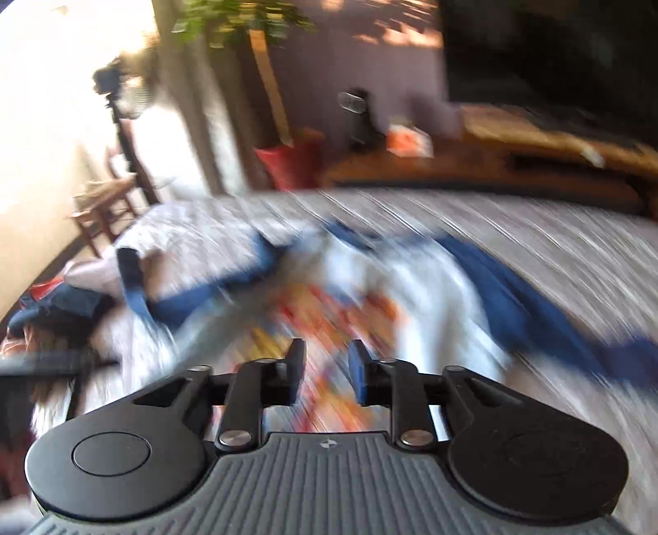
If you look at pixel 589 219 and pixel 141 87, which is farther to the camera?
pixel 141 87

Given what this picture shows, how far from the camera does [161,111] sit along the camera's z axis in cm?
99.9

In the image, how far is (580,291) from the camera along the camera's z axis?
0.28 m

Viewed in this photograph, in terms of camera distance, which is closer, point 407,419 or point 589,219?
point 407,419

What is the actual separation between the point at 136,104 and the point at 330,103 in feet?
2.76

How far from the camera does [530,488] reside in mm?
35

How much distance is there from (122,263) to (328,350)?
387 mm

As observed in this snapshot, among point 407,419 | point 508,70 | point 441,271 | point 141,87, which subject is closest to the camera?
point 407,419

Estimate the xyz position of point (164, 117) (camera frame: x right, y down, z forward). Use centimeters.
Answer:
(-69.1, -65.6, 101.9)

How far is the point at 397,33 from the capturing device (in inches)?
36.29

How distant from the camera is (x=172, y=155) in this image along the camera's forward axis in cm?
114.2

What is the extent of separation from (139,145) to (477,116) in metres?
1.41

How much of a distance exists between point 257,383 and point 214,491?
0.04 m

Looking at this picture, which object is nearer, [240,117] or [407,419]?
[407,419]

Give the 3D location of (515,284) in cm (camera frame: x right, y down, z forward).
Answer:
(21.0, 1.2, 29.9)

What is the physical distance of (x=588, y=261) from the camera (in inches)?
12.23

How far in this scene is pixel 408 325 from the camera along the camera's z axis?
11.82 inches

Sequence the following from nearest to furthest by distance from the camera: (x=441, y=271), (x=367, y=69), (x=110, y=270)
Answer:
(x=441, y=271) < (x=110, y=270) < (x=367, y=69)

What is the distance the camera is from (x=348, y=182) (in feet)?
3.19

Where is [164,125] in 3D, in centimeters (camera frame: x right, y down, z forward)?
(-70.2, -63.1, 104.8)

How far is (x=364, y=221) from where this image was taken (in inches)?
18.12

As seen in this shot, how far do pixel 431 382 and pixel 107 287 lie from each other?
0.51 meters

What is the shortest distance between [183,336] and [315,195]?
353 mm
